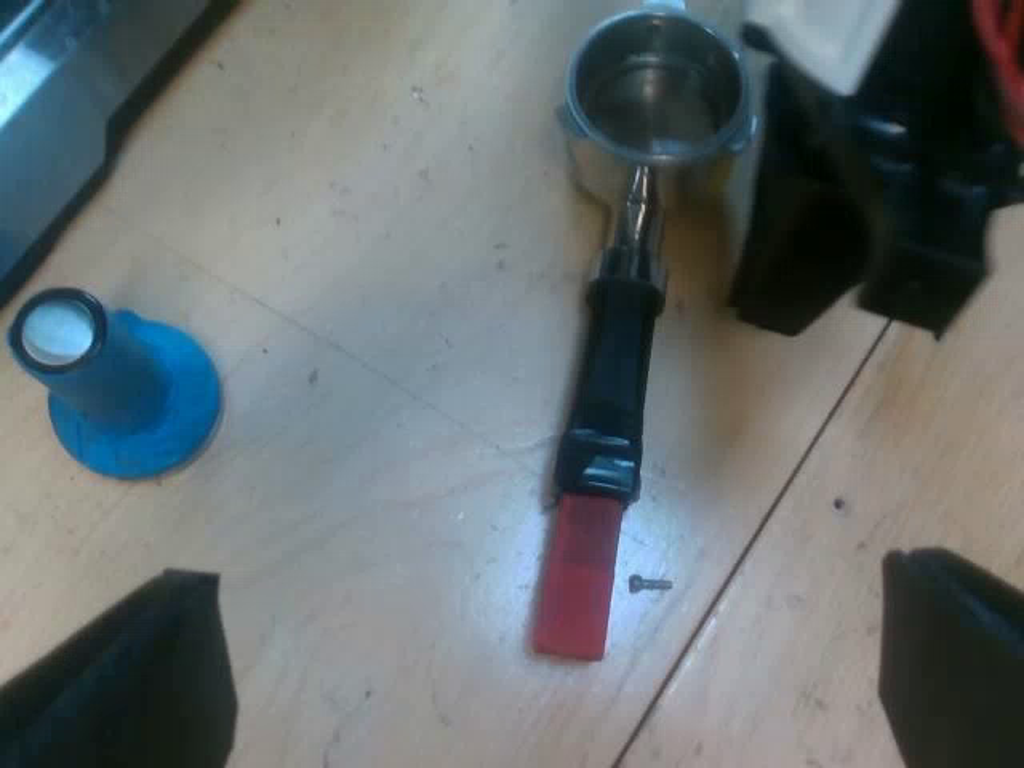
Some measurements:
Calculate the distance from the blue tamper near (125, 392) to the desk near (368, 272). They're about 9.3 cm apart.
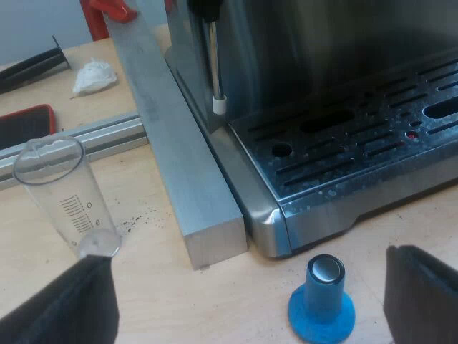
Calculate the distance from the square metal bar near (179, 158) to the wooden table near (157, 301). They're about 13.0 cm apart.
